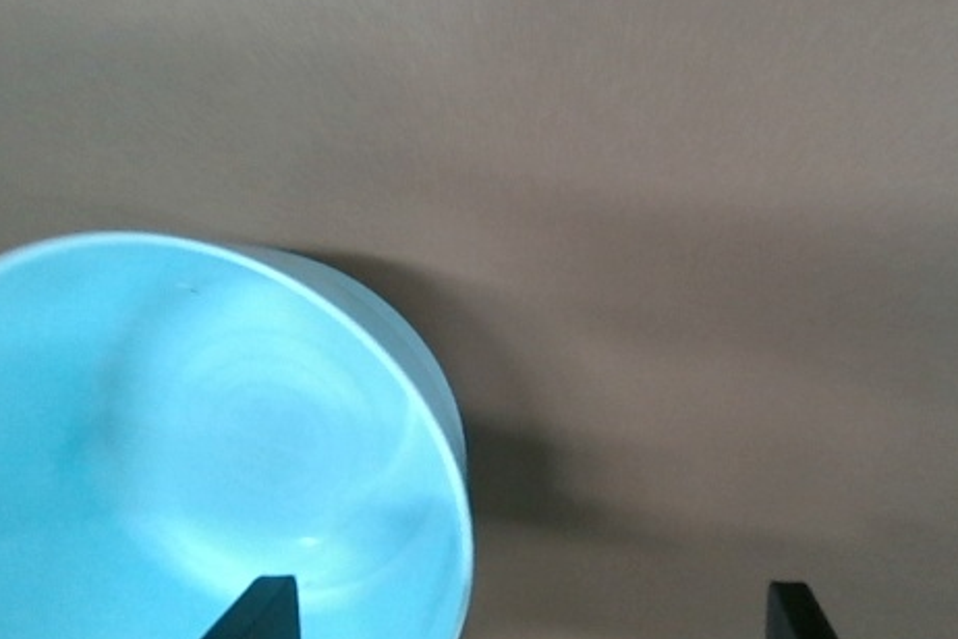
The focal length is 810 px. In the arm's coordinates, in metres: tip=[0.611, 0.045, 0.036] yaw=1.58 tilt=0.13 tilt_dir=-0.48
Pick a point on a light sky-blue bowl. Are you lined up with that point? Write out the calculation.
Light sky-blue bowl: at (171, 420)
Spot straight below the gripper: (557, 518)
Gap right in the picture: about -0.093 m
Gap up in the picture: about 0.027 m
Picture right, in the arm's axes = (cos(yaw), sin(yaw)) = (cos(1.58), sin(1.58)) = (-0.009, 1.000)
Picture up, in the arm's axes = (-sin(yaw), cos(yaw)) = (-1.000, -0.009)
Move = gap right * picture right + gap up * picture up = -0.093 * (-0.009, 1.000) + 0.027 * (-1.000, -0.009) = (-0.026, -0.093) m
Goal = tip + move = (0.611, 0.045) + (-0.026, -0.093) = (0.585, -0.048) m
Length of the move = sqrt((-0.026)^2 + (-0.093)^2) = 0.097 m
Lined up (within 0.02 m)? 0.097 >= 0.02, so no
